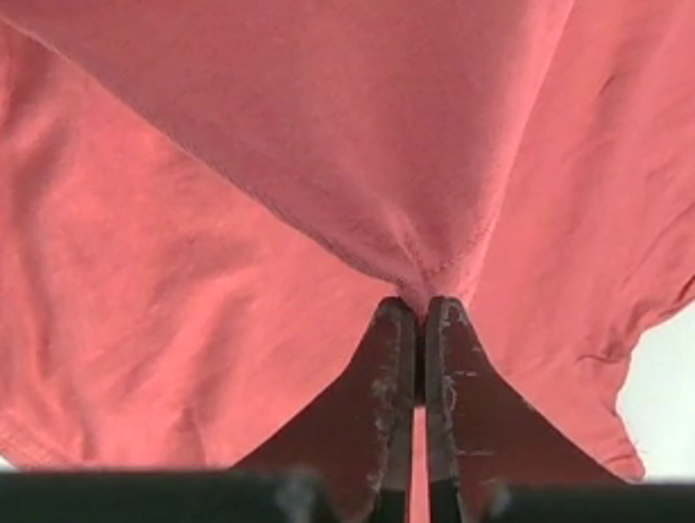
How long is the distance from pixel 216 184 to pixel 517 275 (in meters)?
0.15

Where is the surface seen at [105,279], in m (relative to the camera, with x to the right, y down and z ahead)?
(-0.070, 0.005, 0.265)

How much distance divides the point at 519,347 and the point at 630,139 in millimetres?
105

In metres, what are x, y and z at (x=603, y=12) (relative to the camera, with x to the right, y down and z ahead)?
(0.102, -0.099, 0.341)

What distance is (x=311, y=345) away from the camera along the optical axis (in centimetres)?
32.0

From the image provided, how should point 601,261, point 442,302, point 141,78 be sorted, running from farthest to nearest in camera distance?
point 601,261 → point 141,78 → point 442,302

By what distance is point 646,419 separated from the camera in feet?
1.58

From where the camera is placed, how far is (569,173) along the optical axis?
14.43 inches

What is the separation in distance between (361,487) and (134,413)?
22.7 cm

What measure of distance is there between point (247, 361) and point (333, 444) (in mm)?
222

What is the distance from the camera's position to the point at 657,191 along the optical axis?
40.7cm

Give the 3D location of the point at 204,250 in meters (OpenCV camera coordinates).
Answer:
(-0.044, -0.004, 0.279)

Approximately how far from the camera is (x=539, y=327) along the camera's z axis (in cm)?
39.4

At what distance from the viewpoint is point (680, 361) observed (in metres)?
0.48

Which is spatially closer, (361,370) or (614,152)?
(361,370)

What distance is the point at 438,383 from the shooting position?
105mm

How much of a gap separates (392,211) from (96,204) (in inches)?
4.61

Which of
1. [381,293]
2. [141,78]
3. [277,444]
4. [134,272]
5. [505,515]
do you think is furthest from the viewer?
[381,293]

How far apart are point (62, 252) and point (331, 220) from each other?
111mm

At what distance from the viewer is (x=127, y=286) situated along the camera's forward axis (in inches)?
10.60

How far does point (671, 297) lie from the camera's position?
1.470 ft

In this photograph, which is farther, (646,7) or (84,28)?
(646,7)

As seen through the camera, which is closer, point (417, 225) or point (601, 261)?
point (417, 225)
